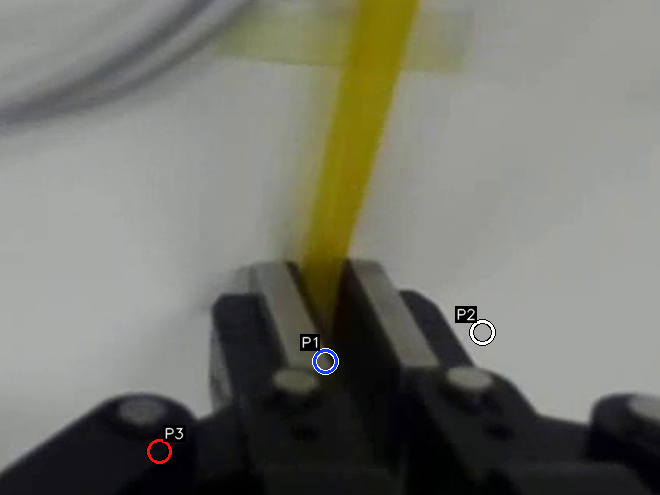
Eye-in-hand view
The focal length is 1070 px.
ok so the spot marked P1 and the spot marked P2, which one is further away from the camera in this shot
The spot marked P2

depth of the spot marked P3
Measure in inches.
Approximately 4.4 inches

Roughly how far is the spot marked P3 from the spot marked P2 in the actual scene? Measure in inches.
Approximately 3.3 inches

